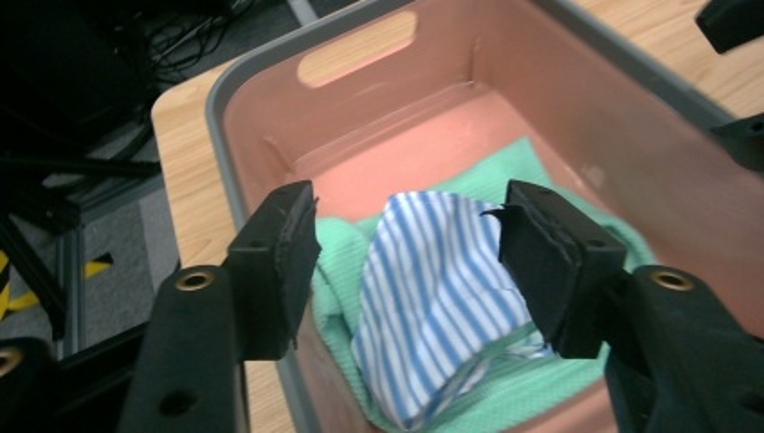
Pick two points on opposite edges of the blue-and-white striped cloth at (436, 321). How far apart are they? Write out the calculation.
Real size ≈ 10.0 cm
Opposite edges: (398, 194), (459, 394)
Apparent size = √((459 − 398)² + (394 − 194)²) = 209 px
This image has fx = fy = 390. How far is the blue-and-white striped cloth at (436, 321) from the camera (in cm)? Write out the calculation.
Distance = focal length × real size / apparent size = 390 × 10.0 / 209 = 18.7 cm
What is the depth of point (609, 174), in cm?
21.9
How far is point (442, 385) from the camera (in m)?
0.171
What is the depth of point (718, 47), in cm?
15.0
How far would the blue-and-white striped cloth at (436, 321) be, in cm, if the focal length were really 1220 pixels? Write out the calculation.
Distance = focal length × real size / apparent size = 1220 × 10.0 / 209 = 58.4 cm
